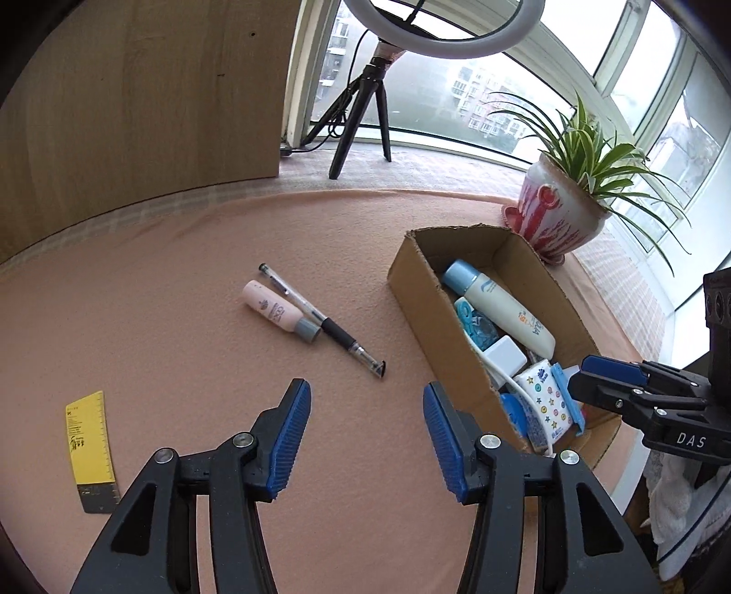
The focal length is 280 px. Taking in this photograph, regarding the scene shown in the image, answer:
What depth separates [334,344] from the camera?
230mm

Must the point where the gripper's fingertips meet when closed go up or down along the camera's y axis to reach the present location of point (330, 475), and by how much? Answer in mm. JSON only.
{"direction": "down", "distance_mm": 80}

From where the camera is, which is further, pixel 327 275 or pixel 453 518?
pixel 327 275

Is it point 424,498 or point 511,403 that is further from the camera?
point 511,403

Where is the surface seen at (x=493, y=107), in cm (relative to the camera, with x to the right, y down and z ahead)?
(31.9, -51.5, 51.8)

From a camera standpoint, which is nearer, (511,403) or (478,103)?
(511,403)

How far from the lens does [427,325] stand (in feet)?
0.757

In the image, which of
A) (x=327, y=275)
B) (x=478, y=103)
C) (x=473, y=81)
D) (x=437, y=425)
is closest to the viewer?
(x=437, y=425)

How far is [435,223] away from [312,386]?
27.6 cm

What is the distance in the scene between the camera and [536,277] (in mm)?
288

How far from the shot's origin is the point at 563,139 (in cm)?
27.7

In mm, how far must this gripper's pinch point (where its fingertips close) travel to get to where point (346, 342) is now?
97

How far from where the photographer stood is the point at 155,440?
145mm

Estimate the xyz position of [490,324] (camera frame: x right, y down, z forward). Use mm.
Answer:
(122, 12, 260)

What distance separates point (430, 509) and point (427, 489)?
0.056 feet

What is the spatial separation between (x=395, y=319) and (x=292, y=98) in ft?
1.260

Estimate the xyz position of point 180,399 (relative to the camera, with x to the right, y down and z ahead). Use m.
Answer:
(-0.139, 0.065, 0.169)

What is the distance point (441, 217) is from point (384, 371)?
259mm

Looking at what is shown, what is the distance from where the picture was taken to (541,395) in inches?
8.16

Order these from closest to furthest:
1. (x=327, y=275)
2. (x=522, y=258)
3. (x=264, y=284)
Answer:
(x=264, y=284) < (x=327, y=275) < (x=522, y=258)

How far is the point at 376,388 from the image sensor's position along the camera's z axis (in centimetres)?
21.8

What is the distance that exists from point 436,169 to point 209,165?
41.0 cm

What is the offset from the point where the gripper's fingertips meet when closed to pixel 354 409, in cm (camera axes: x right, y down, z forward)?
(-0.9, 3.9, 7.3)

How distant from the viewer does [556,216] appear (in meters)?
0.329

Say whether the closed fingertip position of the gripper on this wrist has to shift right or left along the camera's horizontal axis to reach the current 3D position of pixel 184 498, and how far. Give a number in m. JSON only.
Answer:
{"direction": "left", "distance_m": 0.054}

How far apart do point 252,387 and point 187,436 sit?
0.212ft

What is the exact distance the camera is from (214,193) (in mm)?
299
